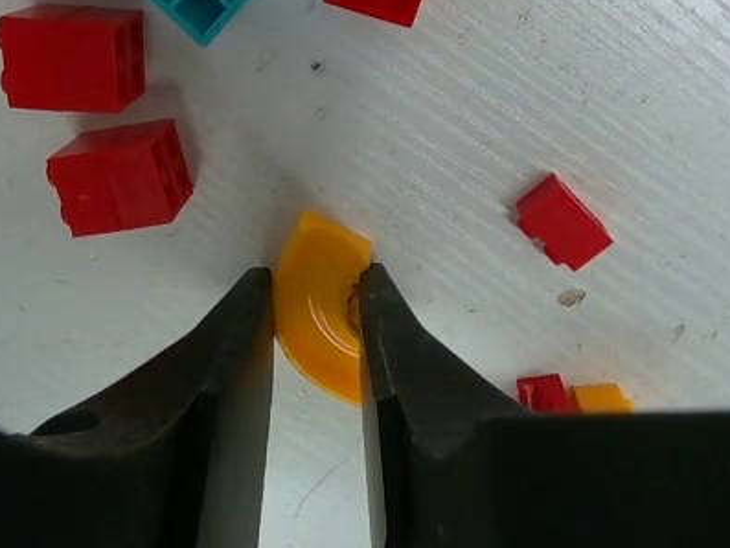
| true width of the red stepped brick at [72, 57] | 2.4 cm |
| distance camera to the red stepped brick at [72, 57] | 12.2 cm |
